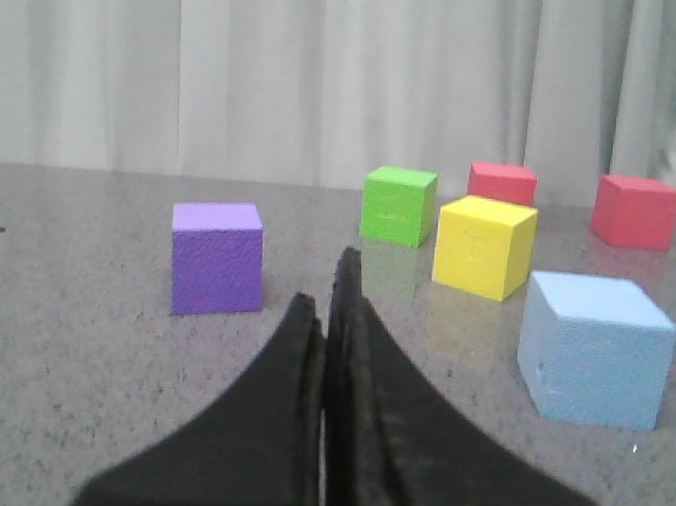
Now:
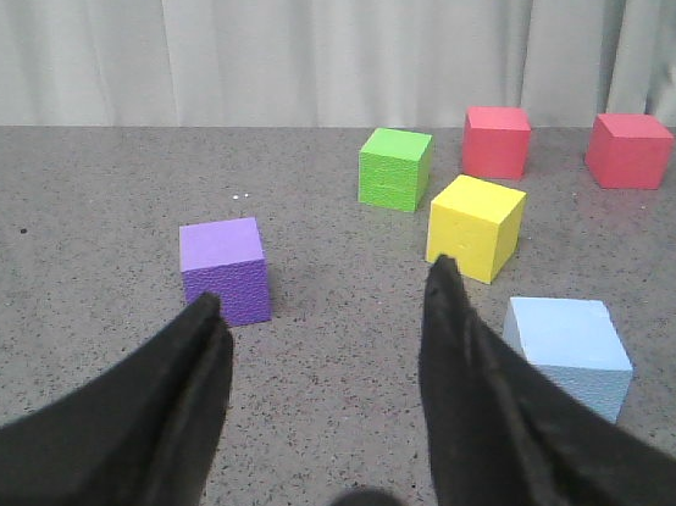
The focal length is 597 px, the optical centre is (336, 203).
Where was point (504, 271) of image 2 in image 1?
[517, 293]
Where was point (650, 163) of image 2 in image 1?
[659, 221]
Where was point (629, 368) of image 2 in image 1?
[671, 330]
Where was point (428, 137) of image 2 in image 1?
[434, 174]
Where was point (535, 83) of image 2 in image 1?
[536, 156]
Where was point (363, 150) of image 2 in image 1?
[367, 178]
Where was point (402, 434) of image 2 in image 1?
hidden
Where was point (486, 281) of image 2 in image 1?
[497, 298]
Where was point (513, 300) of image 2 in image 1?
[534, 275]
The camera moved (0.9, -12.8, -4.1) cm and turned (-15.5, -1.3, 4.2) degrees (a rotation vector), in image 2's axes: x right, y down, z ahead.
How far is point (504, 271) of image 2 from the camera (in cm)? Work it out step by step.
Same point in image 1: (517, 293)
Lens distortion: small
With the camera's turn undone = (517, 293) rotated by (15.5, 1.3, -4.2) degrees = (532, 117)
Disparity in y = 117 - 271 = -154 px
Pixels from centre = 117 - 203 = -86 px
Depth = (focal length * move down - pixels from centre * move ahead) / disparity = (597 * (-12.8) - (-86) * (-4.1)) / (-154) = (-7641.6 - 352.6) / (-154) = -7994.2 / (-154) = 51.9 cm
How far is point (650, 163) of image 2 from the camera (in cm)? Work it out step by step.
Same point in image 1: (659, 221)
Lens distortion: small
With the camera's turn undone = (659, 221) rotated by (15.5, 1.3, -4.2) degrees = (683, 30)
Disparity in y = 30 - 163 = -133 px
Pixels from centre = 30 - 203 = -173 px
Depth = (focal length * move down - pixels from centre * move ahead) / disparity = (597 * (-12.8) - (-173) * (-4.1)) / (-133) = (-7641.6 - 709.3) / (-133) = -8350.9 / (-133) = 62.8 cm
